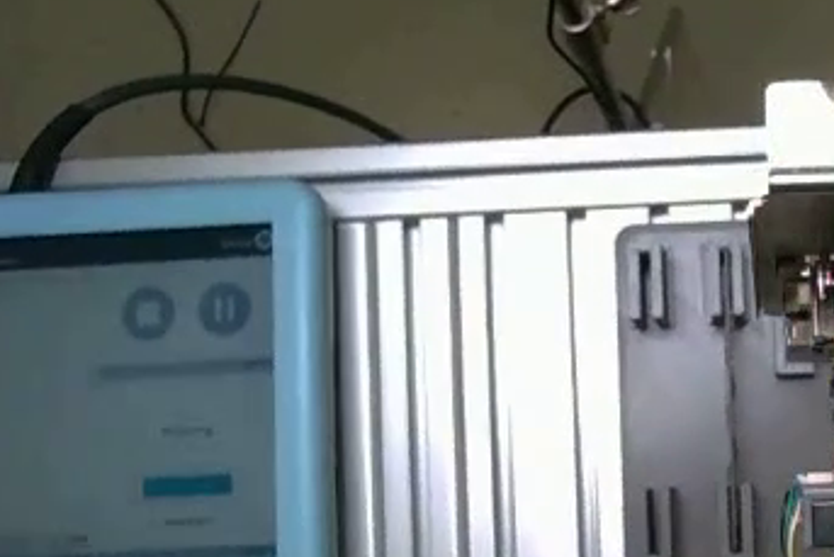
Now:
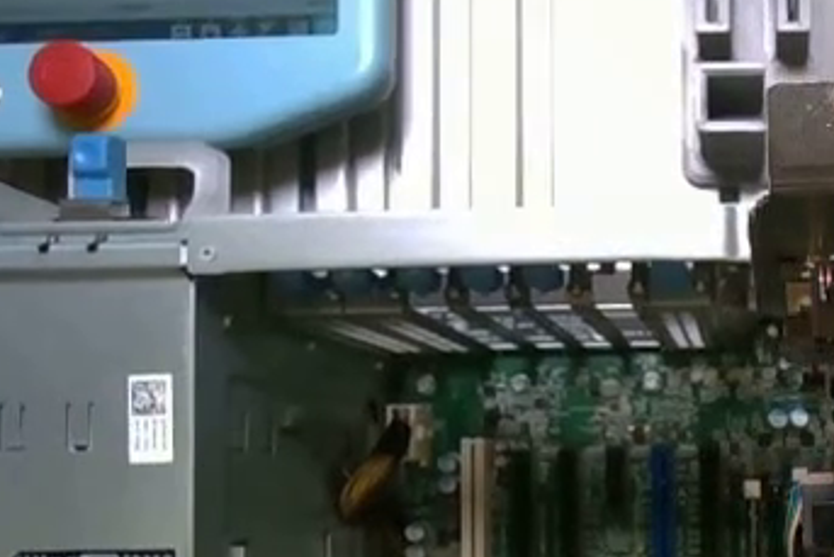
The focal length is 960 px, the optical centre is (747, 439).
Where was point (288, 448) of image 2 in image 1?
out of view
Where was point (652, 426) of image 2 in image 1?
out of view
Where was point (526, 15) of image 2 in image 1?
[470, 522]
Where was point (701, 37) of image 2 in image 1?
out of view
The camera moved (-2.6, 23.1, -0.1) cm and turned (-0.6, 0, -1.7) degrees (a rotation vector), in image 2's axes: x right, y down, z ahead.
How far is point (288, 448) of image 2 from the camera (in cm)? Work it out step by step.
In image 1: out of view, so can't triangulate
Depth ~ 33.7 cm
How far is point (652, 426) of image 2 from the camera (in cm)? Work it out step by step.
In image 1: out of view, so can't triangulate
Depth ~ 42.4 cm
